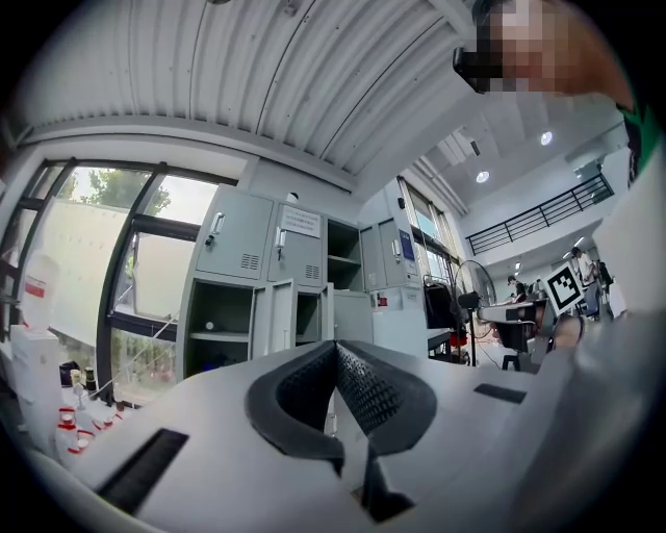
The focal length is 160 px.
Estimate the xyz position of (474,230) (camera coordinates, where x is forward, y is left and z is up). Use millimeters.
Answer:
(4912, -5598, 1401)

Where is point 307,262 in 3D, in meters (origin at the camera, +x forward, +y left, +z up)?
(0.768, 0.123, 0.015)

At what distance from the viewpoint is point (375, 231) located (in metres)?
0.964

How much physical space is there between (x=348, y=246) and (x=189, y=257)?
138.4cm

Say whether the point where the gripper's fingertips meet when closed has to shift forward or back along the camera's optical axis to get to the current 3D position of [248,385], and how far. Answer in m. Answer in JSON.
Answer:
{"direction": "back", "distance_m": 0.062}

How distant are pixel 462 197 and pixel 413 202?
3.205 m

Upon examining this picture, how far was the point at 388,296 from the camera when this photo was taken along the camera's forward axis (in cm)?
109.6

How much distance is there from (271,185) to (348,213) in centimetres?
87.8

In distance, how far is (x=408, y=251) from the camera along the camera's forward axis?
214.5 cm

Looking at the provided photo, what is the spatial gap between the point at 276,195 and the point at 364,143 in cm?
109.5

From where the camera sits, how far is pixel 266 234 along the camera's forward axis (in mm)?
698

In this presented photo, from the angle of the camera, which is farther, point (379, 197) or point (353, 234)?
point (379, 197)

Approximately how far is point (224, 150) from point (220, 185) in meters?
0.998

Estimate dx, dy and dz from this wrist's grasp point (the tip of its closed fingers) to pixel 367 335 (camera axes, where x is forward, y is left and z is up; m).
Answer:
(0.716, -0.190, -0.337)

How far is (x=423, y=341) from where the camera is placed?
3.309 ft

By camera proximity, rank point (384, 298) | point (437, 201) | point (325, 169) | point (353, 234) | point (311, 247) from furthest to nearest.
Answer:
point (437, 201) → point (325, 169) → point (353, 234) → point (384, 298) → point (311, 247)

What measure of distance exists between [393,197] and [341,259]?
2180 millimetres

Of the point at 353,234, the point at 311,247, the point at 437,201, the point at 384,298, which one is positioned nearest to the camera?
the point at 311,247

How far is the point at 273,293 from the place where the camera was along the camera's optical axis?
0.515 meters

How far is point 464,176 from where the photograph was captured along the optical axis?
394.3cm

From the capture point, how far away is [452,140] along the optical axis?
297.9 cm

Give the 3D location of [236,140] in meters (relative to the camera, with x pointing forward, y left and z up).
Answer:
(1.107, 0.899, 1.187)

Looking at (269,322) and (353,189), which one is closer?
(269,322)

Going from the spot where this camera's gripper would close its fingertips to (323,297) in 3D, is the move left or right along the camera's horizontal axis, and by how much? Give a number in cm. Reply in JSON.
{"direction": "left", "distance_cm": 4.5}

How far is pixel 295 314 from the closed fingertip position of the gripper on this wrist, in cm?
35.2

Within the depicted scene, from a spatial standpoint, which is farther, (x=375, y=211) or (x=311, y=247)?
(x=375, y=211)

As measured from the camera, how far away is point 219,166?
122.9 cm
